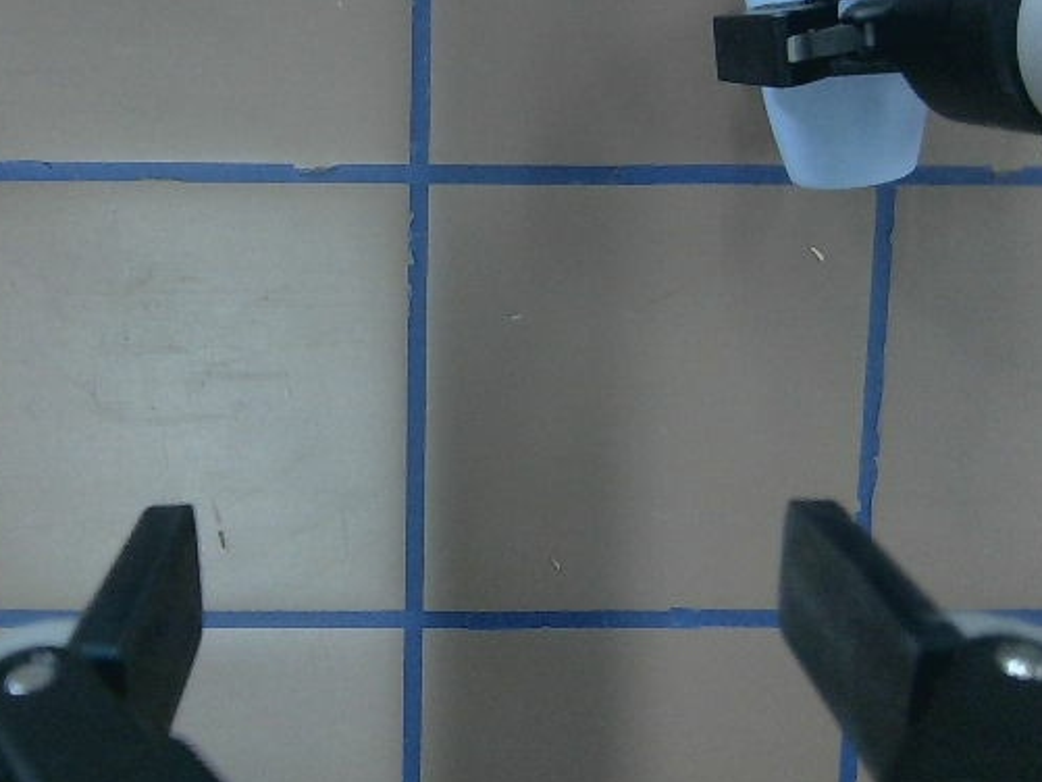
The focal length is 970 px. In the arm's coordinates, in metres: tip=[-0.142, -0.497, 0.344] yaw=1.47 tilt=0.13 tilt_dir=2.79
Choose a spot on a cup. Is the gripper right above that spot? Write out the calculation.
Cup: at (847, 132)
Going straight down, the gripper lands at: (434, 312)
Offset right in the image ≈ 0.176 m
Offset up in the image ≈ 0.083 m
Image right, in the arm's axes = (cos(yaw), sin(yaw)) = (cos(1.47), sin(1.47)) = (0.101, 0.995)
Image up, in the arm's axes = (-sin(yaw), cos(yaw)) = (-0.995, 0.101)
Move = offset right × image right + offset up × image up = 0.176 × (0.101, 0.995) + 0.083 × (-0.995, 0.101) = (-0.065, 0.184) m
New position = tip + move = (-0.142, -0.497) + (-0.065, 0.184) = (-0.207, -0.313) m
Distance to move = √((-0.065)² + 0.184²) = 0.195 m
Lined up (within 0.02 m)? 0.195 ≥ 0.02, so no
